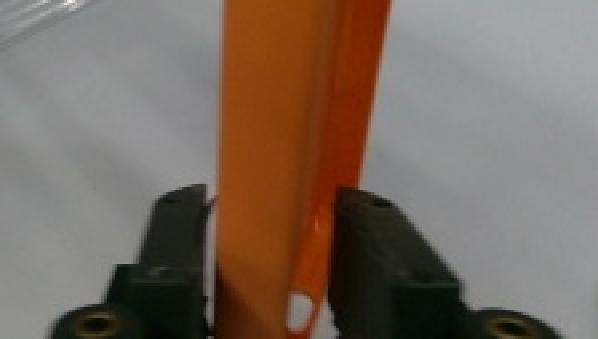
The distance between the lens and the orange case near x=289, y=70 is 6 cm.
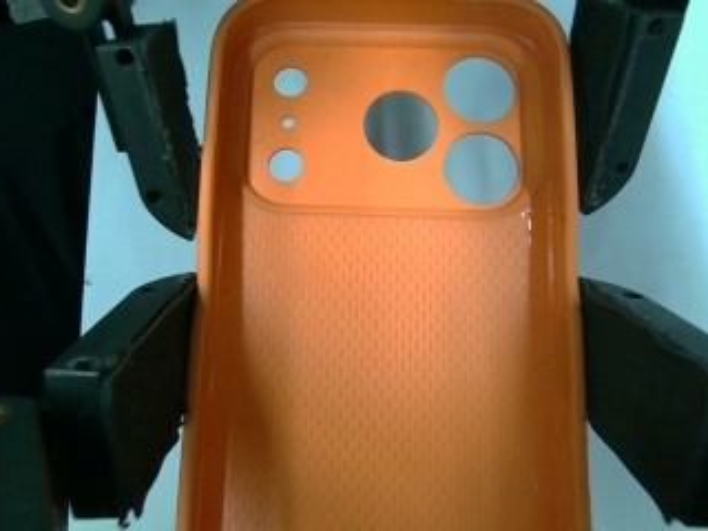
The distance between the lens and the spot at x=419, y=299 is 9 cm.
